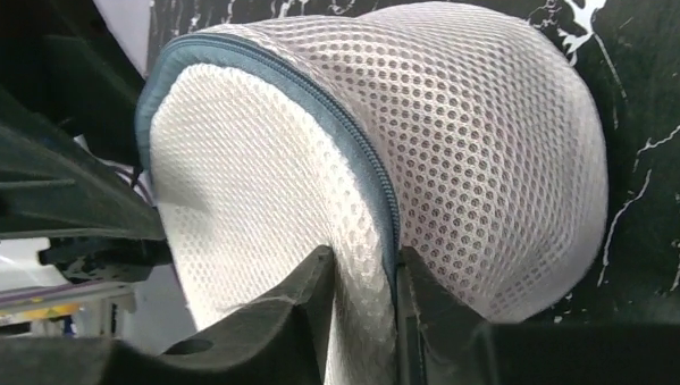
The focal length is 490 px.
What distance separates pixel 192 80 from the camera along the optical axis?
16.4 cm

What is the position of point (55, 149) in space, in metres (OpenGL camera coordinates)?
(-0.098, 0.015, -0.180)

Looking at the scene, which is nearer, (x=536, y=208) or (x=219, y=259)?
(x=536, y=208)

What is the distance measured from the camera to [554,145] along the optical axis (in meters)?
0.167

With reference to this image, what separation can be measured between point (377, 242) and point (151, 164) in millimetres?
115

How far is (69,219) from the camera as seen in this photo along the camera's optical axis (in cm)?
20.1

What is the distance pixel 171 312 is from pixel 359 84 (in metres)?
0.611

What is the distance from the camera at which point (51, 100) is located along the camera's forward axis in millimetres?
231

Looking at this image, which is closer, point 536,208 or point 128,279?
point 536,208

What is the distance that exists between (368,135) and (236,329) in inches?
2.55

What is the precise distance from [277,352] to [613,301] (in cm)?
17.9

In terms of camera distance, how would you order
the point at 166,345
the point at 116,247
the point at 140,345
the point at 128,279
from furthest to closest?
the point at 140,345, the point at 166,345, the point at 128,279, the point at 116,247

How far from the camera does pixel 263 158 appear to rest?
0.160m

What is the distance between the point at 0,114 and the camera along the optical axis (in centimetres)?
17.6

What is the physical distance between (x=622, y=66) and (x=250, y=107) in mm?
150

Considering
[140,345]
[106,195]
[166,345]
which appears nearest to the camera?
[106,195]

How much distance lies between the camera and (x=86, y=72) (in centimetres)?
21.9

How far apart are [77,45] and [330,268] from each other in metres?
0.157

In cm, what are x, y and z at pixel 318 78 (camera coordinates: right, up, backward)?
(-0.5, 3.0, -13.2)

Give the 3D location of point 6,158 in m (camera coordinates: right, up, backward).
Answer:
(-0.120, 0.012, -0.188)

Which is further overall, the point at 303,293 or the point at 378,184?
the point at 378,184

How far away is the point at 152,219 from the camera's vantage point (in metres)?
0.190

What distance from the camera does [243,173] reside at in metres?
0.172
